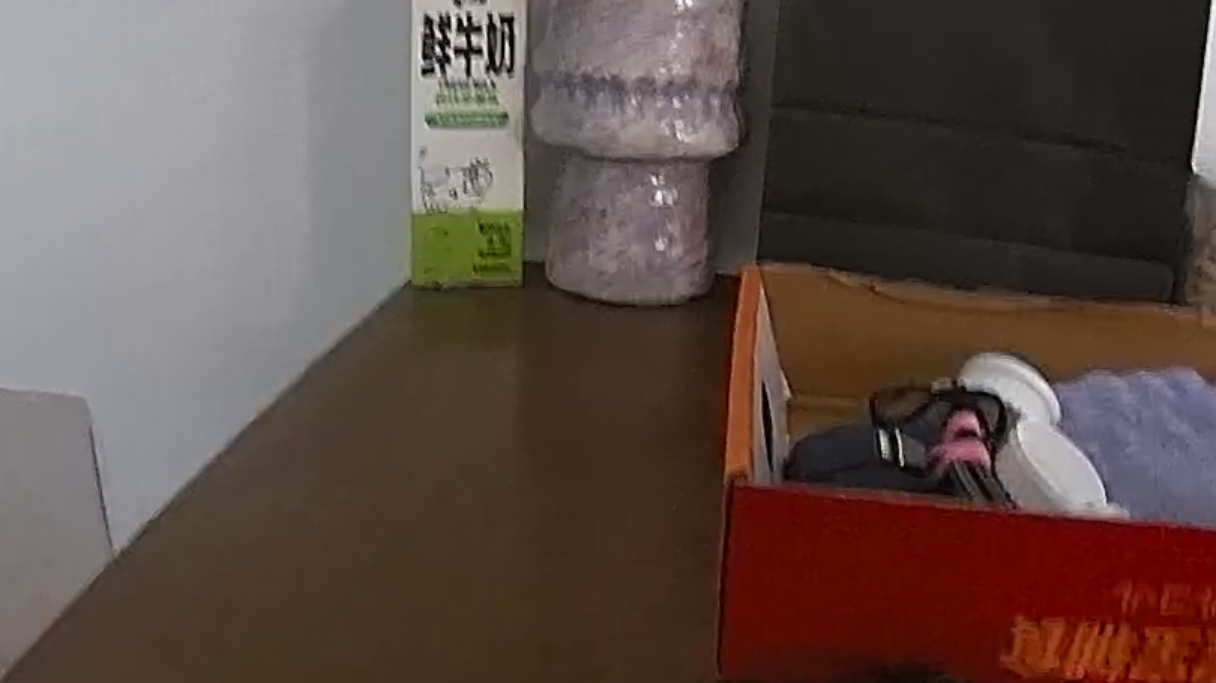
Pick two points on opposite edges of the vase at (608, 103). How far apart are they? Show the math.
Actual size: about 12.7 cm
Edge pixels: (528, 102), (739, 106)
Size in the image = sqrt((739 - 528)^2 + (106 - 102)^2) = 211 px
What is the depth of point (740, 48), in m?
0.641
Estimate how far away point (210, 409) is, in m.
0.877
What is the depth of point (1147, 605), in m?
0.319
